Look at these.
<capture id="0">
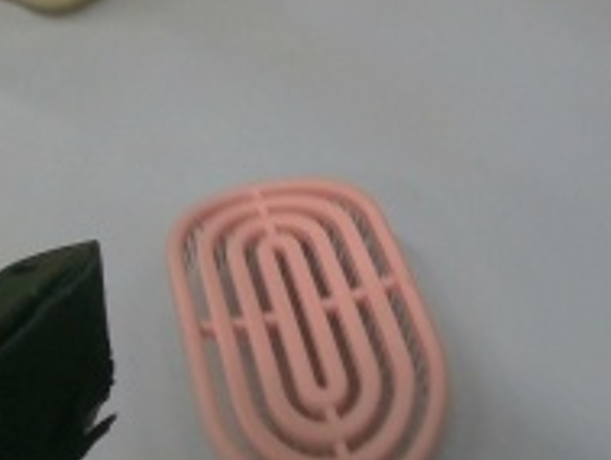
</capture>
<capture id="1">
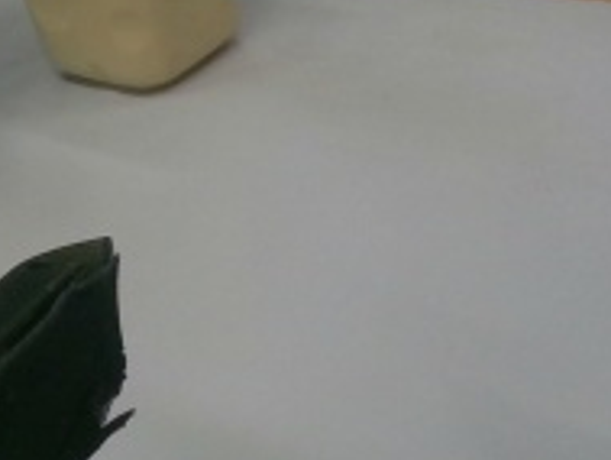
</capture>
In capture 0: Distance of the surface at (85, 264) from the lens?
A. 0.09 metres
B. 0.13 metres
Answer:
A
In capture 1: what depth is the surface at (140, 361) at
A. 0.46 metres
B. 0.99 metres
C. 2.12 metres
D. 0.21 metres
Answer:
D
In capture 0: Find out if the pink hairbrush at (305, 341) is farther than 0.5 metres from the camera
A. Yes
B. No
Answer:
B
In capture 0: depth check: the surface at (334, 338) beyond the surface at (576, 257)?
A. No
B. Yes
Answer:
A
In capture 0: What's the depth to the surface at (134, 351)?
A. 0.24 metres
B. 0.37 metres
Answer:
A
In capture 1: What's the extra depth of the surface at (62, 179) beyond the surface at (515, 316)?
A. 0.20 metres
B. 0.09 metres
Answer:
B
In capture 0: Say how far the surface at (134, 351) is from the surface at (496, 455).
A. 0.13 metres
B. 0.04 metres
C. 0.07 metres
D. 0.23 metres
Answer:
A
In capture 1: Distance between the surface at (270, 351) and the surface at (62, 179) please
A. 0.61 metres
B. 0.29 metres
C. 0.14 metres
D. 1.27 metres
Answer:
C
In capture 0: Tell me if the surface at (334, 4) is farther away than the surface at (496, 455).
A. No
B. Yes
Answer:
B
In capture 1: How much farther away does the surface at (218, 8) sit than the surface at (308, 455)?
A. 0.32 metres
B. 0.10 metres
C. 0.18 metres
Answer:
C
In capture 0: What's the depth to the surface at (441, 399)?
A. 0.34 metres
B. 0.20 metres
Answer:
B
